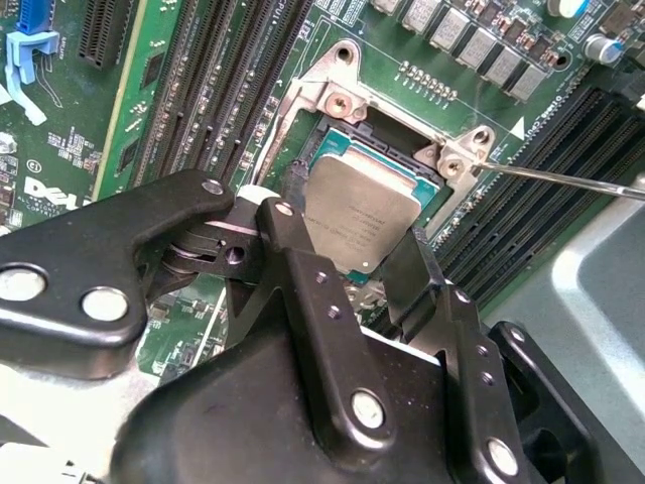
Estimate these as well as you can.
| depth to pixel <381, 294> | 18.0 cm |
| pixel <217, 186> ↔ pixel <240, 56> distance | 4.6 cm |
| pixel <240, 56> depth value | 12.3 cm |
